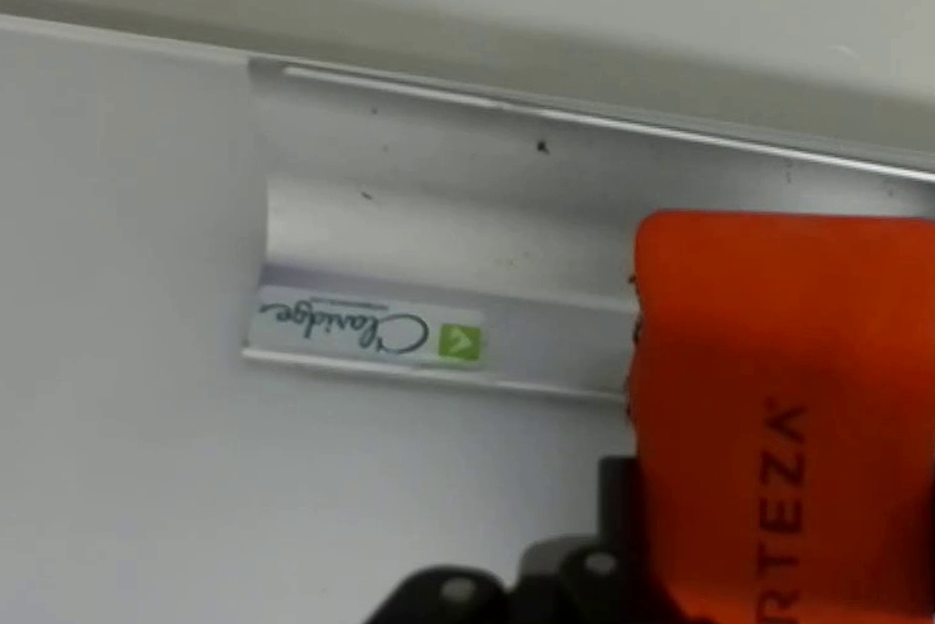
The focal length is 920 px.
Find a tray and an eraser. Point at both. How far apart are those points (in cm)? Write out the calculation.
Tray: pixel (424, 232), depth ≈ 20.6 cm
Eraser: pixel (796, 370), depth ≈ 15.7 cm
Gap across the image ≈ 8.0 cm
Depth gap = 20.6 - 15.7 = 4.9 cm
Distance = sqrt(gap across the image^2 + depth gap^2) = sqrt(8.0^2 + 4.9^2) = 9.4 cm
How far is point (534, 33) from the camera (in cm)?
19.5
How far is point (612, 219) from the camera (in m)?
0.203
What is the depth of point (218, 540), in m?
0.226
